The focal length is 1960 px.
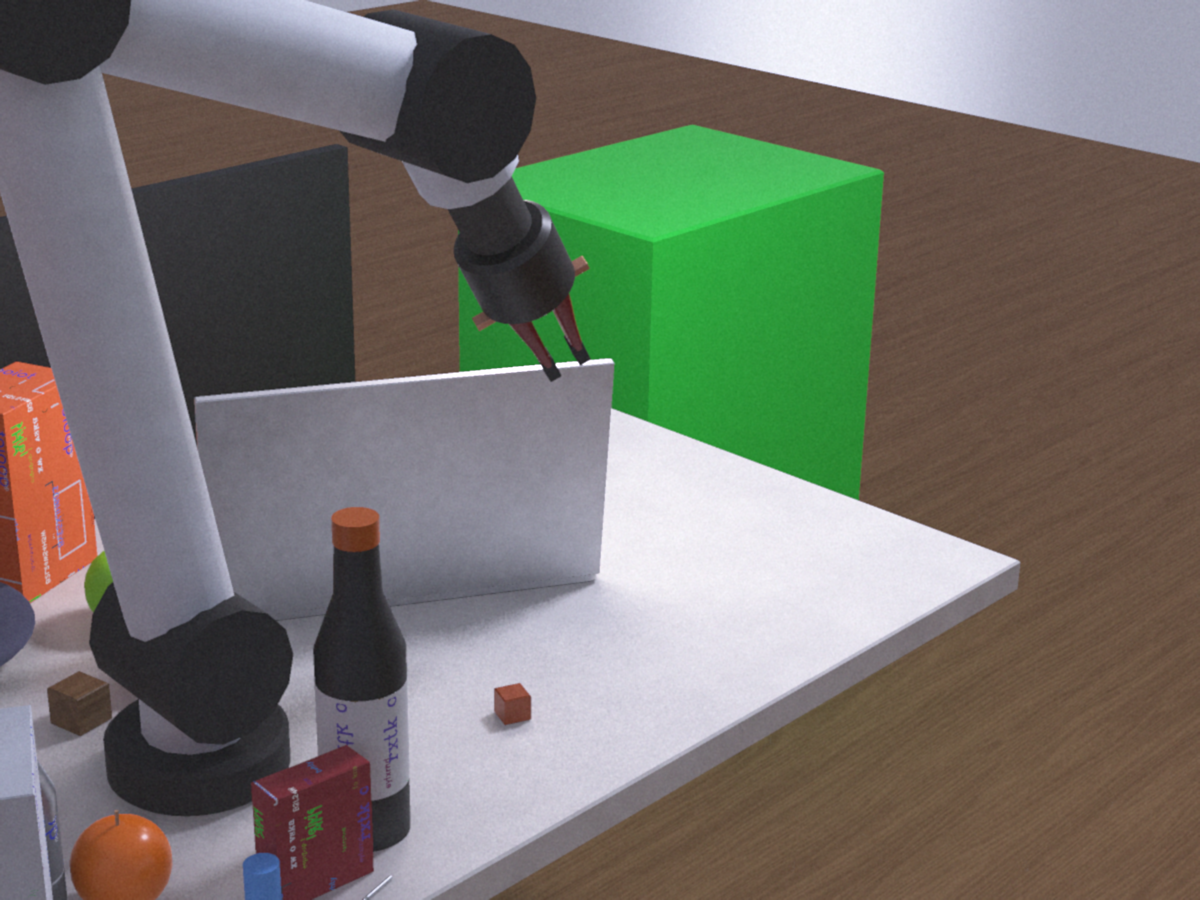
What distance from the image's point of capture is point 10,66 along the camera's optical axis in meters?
1.07

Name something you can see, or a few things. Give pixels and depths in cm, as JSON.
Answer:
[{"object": "box", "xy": [316, 822], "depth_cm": 122.7}, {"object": "cube", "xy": [512, 703], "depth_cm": 143.9}]

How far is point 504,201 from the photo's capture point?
4.463 feet

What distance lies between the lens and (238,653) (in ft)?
4.29

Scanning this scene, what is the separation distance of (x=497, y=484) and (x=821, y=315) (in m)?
1.13

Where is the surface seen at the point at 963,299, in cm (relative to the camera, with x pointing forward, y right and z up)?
(432.4, 80.2, 33.2)

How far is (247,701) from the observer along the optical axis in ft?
4.35

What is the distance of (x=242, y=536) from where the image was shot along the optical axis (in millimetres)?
1534

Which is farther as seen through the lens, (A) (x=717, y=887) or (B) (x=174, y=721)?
(A) (x=717, y=887)

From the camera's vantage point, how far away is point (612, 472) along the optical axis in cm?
187.0

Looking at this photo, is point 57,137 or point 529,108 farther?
point 529,108

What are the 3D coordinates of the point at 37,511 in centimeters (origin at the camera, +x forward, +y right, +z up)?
(159.3, -45.7, -5.0)

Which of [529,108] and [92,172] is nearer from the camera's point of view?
[92,172]

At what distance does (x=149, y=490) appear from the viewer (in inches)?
48.87

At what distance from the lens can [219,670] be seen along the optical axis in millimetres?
1301

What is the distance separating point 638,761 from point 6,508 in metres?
0.56

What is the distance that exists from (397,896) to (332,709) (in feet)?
0.41

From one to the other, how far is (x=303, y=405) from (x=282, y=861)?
398 mm
